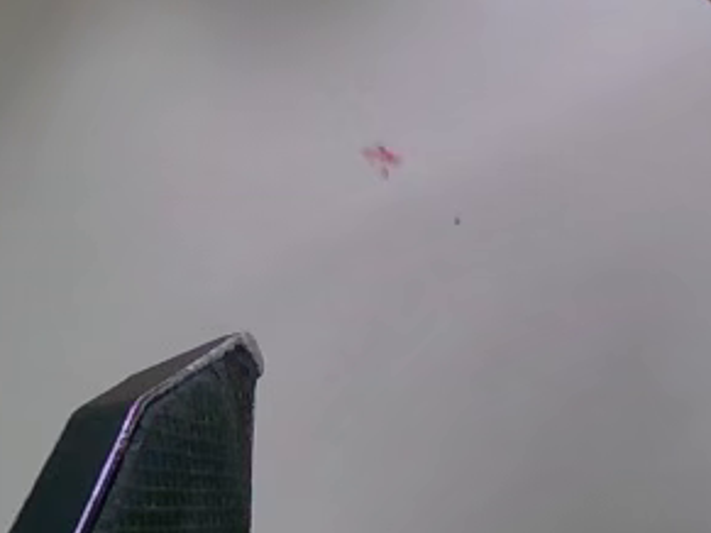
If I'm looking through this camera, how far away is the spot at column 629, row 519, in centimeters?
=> 24.2
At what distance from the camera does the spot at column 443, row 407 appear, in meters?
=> 0.257
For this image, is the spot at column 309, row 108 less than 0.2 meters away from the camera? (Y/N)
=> N
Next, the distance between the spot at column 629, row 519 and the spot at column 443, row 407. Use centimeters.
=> 5.6
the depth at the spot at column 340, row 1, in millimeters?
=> 323
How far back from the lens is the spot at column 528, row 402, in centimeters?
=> 25.8
